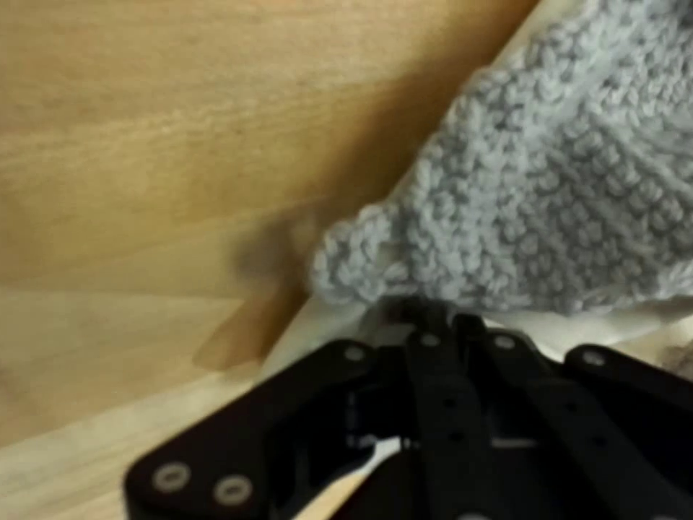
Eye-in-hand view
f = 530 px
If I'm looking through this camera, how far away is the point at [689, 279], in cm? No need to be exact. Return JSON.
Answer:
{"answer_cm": 12}
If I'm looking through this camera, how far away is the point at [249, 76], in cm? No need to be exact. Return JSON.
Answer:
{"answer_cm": 10}
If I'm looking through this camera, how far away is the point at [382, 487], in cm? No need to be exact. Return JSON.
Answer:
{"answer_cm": 8}
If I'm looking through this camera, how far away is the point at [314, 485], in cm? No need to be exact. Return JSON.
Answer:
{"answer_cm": 11}
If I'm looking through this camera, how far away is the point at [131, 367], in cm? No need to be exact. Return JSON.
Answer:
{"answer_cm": 14}
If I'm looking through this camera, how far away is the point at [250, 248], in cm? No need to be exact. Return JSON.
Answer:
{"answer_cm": 13}
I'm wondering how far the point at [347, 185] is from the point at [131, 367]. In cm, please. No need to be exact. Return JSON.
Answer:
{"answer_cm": 7}
